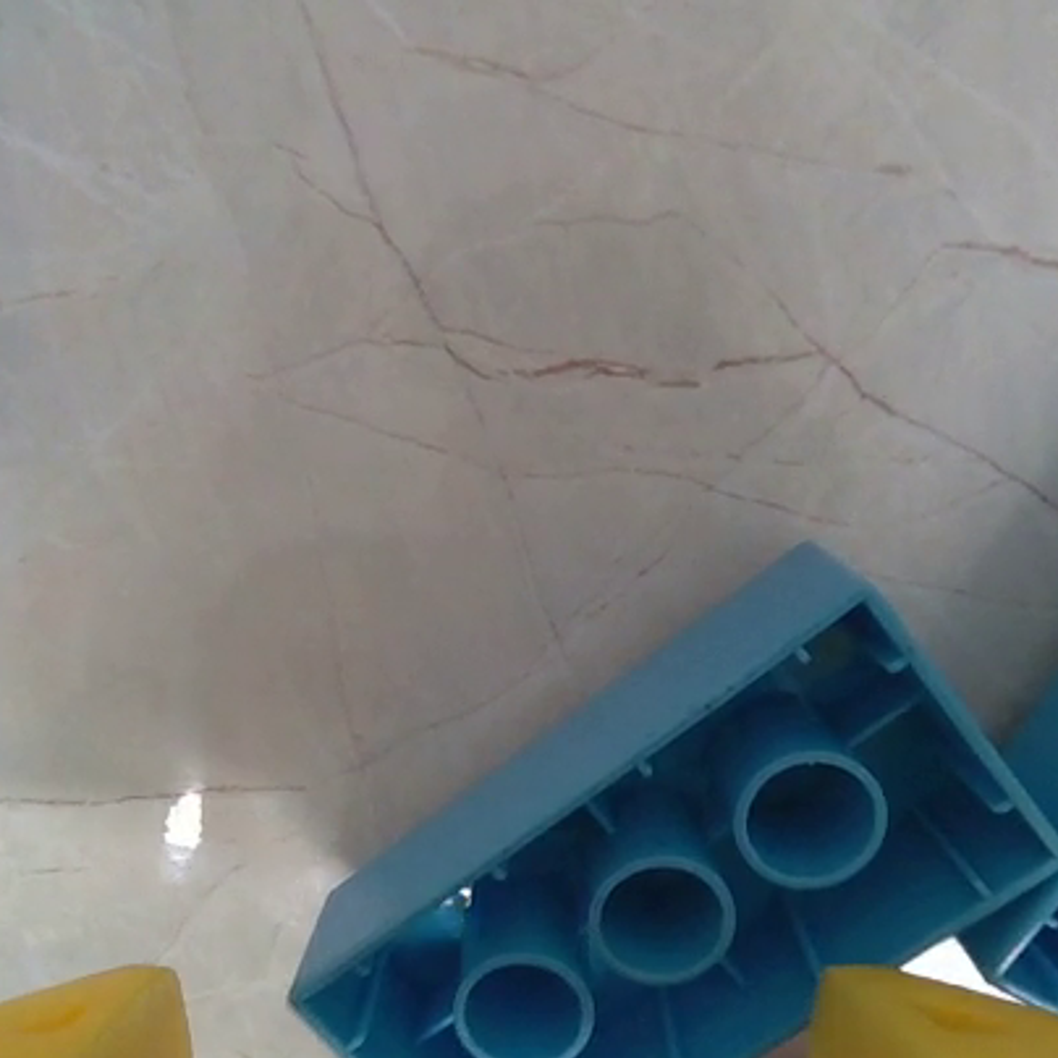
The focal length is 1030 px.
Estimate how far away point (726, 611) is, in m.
0.103
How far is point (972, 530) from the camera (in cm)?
10.4
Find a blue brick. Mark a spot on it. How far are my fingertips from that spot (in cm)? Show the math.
Where the fingertips would meet: pixel (499, 1021), depth: about 9.3 cm
Blue brick: pixel (781, 805), depth: about 9.4 cm
Ahead = object depth - fingertip depth = 9.4 - 9.3 = 0.1 cm
Right of the fingertips: about 2.6 cm
Down from the fingertips: about -1.9 cm
Distance = sqrt(ahead^2 + right^2 + down^2) = sqrt(0.1^2 + 2.6^2 + (-1.9)^2) = 3.2 cm
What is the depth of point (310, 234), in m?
0.099
